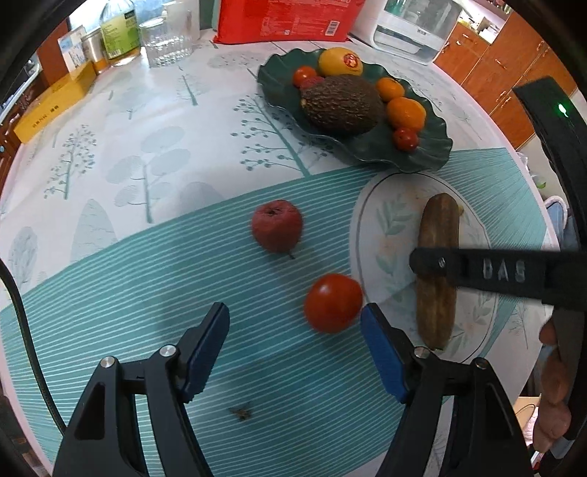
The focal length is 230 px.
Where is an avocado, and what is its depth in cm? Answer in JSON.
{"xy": [343, 105], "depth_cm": 14.9}
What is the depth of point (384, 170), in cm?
19.6
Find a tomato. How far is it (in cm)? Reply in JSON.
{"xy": [333, 302], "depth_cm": 12.0}
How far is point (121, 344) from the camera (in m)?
0.11
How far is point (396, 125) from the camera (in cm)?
20.2
